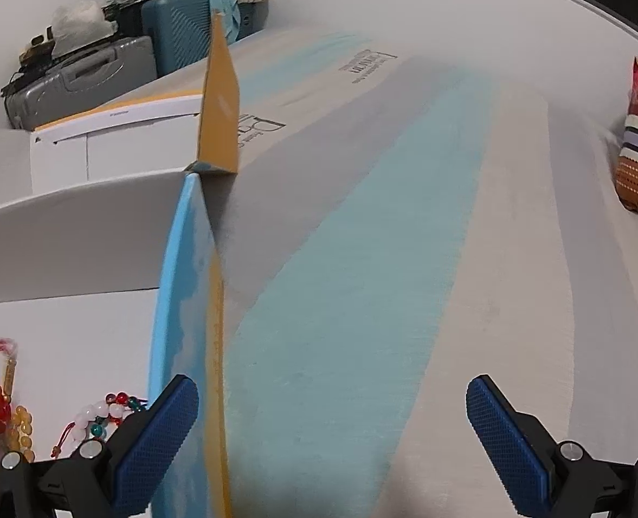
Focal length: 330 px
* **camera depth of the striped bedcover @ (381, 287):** 29.6 cm
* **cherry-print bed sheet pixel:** not in this picture
